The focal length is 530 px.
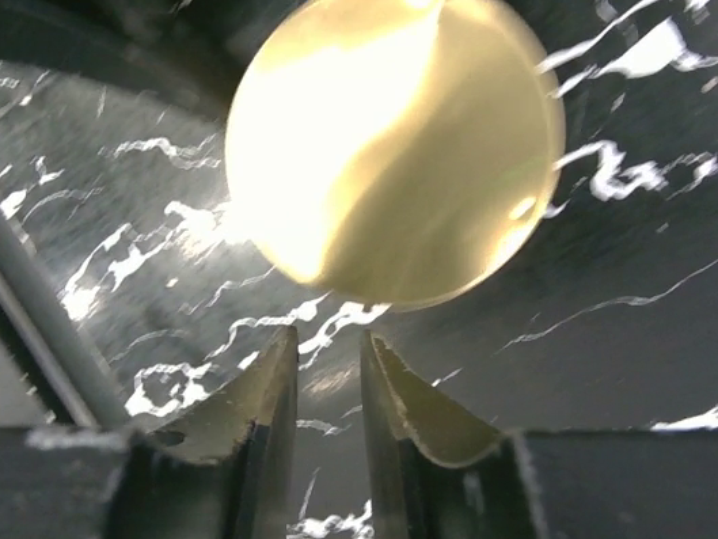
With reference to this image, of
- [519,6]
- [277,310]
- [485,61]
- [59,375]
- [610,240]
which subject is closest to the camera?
[485,61]

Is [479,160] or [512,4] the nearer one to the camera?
[479,160]

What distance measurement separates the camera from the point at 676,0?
0.177 metres

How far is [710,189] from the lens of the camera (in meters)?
0.193

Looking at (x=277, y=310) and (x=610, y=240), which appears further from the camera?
(x=277, y=310)

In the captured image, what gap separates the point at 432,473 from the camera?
49 millimetres

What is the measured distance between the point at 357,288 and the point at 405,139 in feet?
0.136

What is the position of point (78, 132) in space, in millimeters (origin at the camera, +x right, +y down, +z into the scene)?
(-114, -56, 210)

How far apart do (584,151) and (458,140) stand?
8.9 centimetres

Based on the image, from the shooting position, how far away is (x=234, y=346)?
9.10 inches

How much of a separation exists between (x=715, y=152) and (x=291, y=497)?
22.6cm

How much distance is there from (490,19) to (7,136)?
199 mm

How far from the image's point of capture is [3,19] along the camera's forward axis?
10.5cm

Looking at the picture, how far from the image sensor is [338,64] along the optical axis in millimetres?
125

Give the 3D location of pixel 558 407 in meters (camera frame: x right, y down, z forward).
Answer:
(0.083, 0.058, 0.224)

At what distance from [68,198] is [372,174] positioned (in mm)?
153

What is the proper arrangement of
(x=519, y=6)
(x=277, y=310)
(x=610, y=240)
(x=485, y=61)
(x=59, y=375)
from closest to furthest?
(x=485, y=61) < (x=519, y=6) < (x=610, y=240) < (x=277, y=310) < (x=59, y=375)

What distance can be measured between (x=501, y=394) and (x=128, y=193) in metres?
0.176

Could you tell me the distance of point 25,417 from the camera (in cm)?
25.2

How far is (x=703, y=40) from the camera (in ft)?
0.589

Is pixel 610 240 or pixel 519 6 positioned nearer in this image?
pixel 519 6

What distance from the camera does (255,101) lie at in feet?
0.427

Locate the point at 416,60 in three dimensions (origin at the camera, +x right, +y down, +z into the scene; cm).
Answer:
(1.3, -4.8, 12.2)
